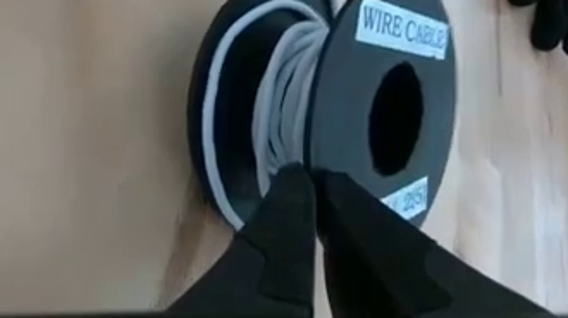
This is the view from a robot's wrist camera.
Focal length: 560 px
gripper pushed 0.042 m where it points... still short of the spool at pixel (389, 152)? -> no
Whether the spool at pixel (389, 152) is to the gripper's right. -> yes
